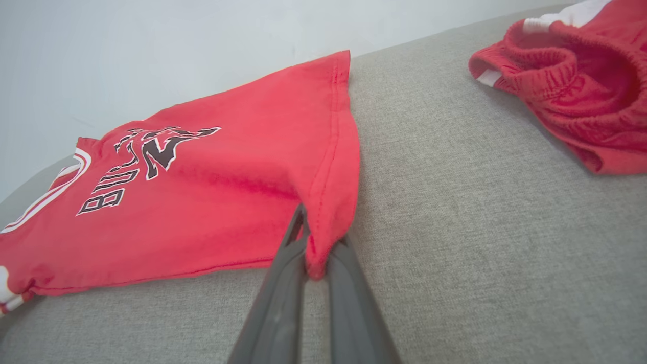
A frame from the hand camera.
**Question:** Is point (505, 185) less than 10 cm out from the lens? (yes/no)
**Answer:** no

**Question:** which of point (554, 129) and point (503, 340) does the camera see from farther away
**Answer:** point (554, 129)

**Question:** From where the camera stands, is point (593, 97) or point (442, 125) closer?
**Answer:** point (593, 97)

